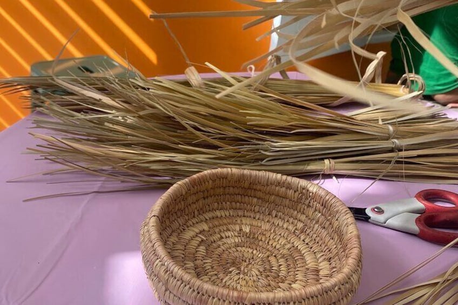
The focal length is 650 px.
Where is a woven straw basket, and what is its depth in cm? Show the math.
Pixel: (250, 241)
Endpoints: (140, 235), (359, 248)
Apparent size = sqrt((359 - 140)**2 + (248 - 235)**2) = 219 px
True size ~ 19.3 cm
Distance = focal length * true size / apparent size = 650 * 19.3 / 219 = 57.3 cm
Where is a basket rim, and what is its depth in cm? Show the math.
Pixel: (258, 296)
Endpoints: (142, 232), (361, 257)
Apparent size = sqrt((361 - 142)**2 + (257 - 232)**2) = 220 px
True size ~ 15.8 cm
Distance = focal length * true size / apparent size = 650 * 15.8 / 220 = 46.7 cm
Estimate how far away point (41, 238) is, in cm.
57.4
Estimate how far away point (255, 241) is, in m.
0.60
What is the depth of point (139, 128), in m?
0.69
